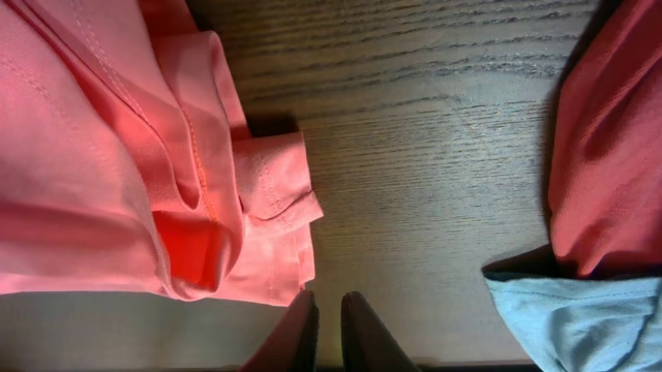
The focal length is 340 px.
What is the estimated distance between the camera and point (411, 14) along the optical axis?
3.84 inches

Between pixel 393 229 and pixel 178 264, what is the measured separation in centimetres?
10.1

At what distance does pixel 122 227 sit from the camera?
12.3cm

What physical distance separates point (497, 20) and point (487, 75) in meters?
0.018

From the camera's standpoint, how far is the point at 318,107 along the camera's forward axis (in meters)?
0.121

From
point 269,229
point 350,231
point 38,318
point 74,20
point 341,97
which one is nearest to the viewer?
point 74,20

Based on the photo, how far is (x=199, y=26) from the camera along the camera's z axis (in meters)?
0.102

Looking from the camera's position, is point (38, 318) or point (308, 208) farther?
point (38, 318)

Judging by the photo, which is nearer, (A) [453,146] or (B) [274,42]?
(B) [274,42]

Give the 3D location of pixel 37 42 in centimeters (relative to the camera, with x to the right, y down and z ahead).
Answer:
(-7.9, -3.9, 9.0)

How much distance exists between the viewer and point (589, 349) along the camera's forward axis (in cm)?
22.1

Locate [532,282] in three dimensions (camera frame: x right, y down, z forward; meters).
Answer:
(0.113, 0.054, 0.184)

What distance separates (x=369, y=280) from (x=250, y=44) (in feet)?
0.512

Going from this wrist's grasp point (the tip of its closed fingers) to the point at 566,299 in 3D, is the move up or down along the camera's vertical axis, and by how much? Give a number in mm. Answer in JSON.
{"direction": "down", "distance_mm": 28}

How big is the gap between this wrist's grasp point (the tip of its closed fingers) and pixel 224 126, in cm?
6.6

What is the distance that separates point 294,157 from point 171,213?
0.052 meters

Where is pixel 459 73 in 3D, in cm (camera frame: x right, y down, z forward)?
(4.3, -3.7, 11.0)

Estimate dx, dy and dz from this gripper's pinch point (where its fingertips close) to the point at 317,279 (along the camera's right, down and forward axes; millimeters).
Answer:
(-7, 24, 116)

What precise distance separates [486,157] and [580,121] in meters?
0.034

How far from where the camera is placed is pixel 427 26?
100 mm

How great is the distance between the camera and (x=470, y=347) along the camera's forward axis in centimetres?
29.0

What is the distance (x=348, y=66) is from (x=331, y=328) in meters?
0.219

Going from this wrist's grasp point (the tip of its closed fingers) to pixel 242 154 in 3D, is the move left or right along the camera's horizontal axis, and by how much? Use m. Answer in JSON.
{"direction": "left", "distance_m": 0.031}

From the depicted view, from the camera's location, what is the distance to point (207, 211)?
0.423 feet

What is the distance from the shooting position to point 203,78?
9.9 centimetres

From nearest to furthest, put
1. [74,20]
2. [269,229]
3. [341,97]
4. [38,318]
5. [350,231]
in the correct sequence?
1. [74,20]
2. [341,97]
3. [269,229]
4. [350,231]
5. [38,318]
